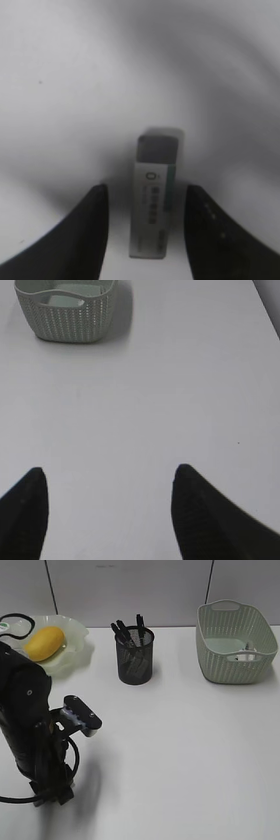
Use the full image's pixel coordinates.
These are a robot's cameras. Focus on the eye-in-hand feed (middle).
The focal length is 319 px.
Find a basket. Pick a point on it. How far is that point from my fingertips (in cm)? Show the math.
Where the fingertips would meet: pixel (111, 491), depth ≈ 12.1 cm
Basket: pixel (67, 309), depth ≈ 45.6 cm
Forward = object depth - fingertip depth = 45.6 - 12.1 = 33.5 cm
Right of the fingertips ≈ -6.6 cm
Down from the fingertips ≈ -18.9 cm
Distance = √(forward² + right² + down²) = √(33.5² + (-6.6)² + (-18.9)²) = 39.0 cm
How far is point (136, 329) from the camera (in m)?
0.54
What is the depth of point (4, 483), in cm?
36.1
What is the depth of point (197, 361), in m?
0.49
